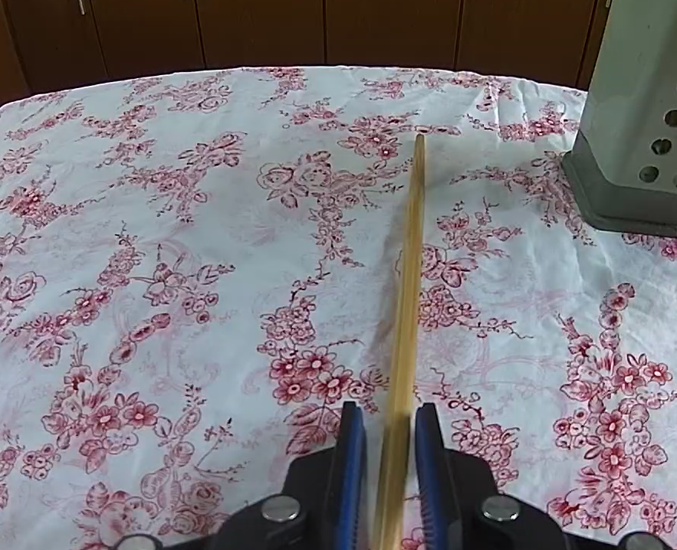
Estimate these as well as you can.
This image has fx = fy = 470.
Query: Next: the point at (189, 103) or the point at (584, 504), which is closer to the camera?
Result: point at (584, 504)
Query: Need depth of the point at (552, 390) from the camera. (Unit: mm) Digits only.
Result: 126
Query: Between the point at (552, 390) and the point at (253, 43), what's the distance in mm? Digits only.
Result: 1330
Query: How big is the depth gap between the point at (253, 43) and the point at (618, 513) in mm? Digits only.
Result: 1117
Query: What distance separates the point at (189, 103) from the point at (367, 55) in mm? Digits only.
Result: 1097
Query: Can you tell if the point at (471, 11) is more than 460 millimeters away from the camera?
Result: Yes
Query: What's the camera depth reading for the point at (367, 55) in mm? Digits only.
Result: 1215
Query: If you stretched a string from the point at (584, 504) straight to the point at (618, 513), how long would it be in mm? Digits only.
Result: 11
